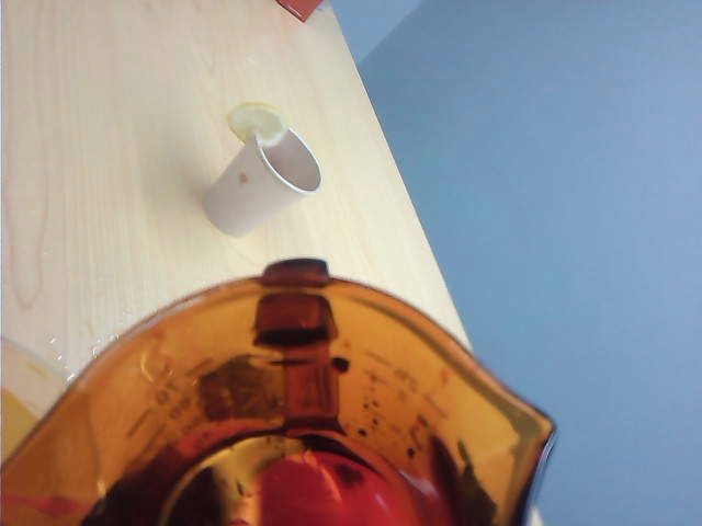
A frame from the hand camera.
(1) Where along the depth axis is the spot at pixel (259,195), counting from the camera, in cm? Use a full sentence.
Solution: The spot at pixel (259,195) lies at roughly 41.9 cm from the camera.
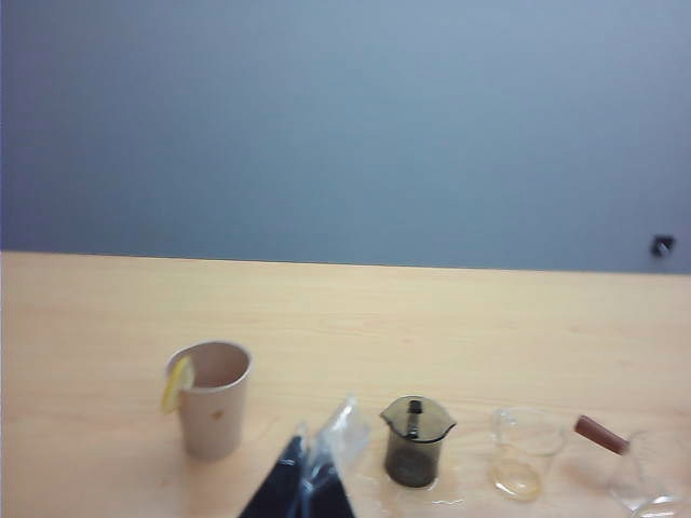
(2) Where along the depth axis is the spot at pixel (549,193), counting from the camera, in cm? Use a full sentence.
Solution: The spot at pixel (549,193) lies at roughly 197.5 cm from the camera.
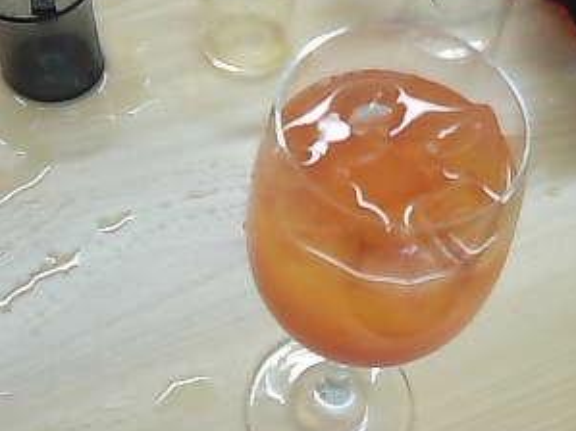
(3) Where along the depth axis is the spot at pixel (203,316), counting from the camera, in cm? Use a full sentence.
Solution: The spot at pixel (203,316) lies at roughly 40.3 cm from the camera.
